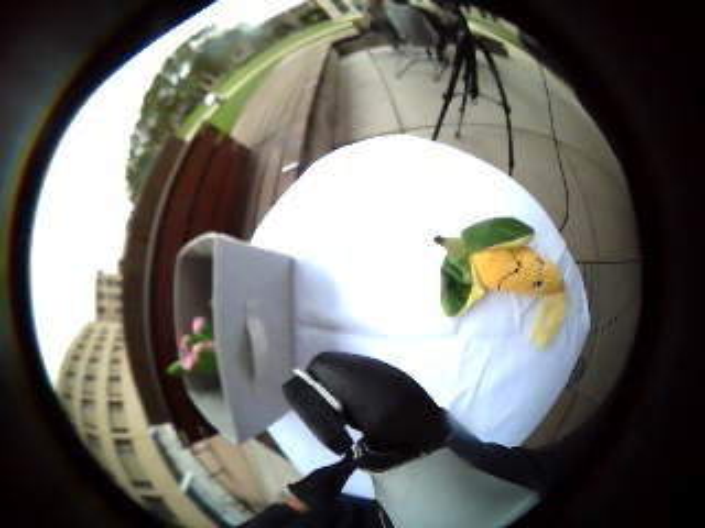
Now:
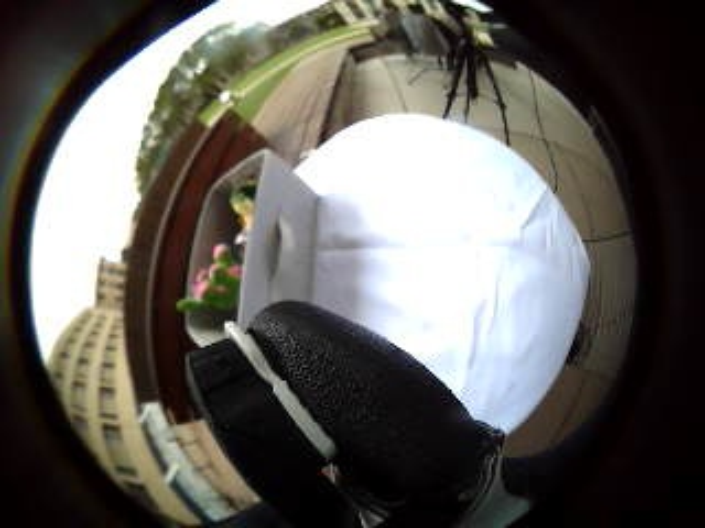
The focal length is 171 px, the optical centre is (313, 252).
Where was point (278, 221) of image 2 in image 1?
[247, 320]
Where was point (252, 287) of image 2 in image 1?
[232, 391]
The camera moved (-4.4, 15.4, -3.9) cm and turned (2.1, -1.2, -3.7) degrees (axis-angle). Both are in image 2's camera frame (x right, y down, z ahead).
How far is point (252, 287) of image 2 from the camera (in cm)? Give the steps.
Match in image 1: (232, 391)
Lens distortion: too large to triangulate
Estimated depth: about 22.0 cm
